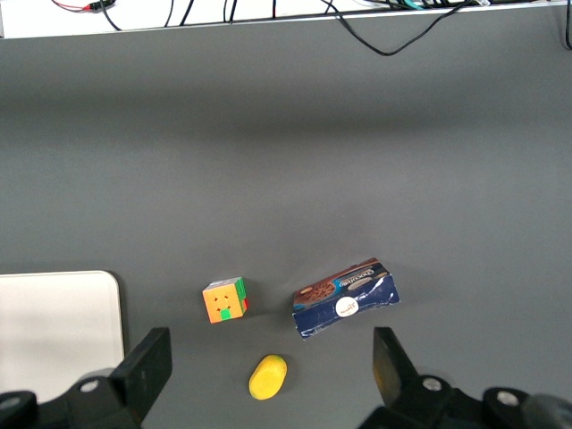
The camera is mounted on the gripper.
Estimate the camera's range to pixel (397, 157). (Unit: cm) No need to be exact. Close to 61 centimetres.
What depth would a depth sensor at the camera report for pixel (420, 176)? (Unit: cm) No need to be exact. I'd estimate 61 centimetres.
how far away is pixel (397, 157) from pixel (420, 176)
(Unit: cm) No need to be exact. Approximately 5 centimetres.
Given 40 centimetres, is pixel (441, 336) nearer the camera than that? nope
If I'm looking through this camera, how far away is pixel (297, 73)? (Unit: cm) No need to be exact. Pixel (297, 73) sits about 61 centimetres away.
camera to pixel (180, 135) distance pls
(Unit: cm) No need to be exact. Maybe 62 centimetres.
How far apart, point to point, are pixel (297, 73) and pixel (180, 135)? (Unit: cm) No need to be exact. approx 23 centimetres
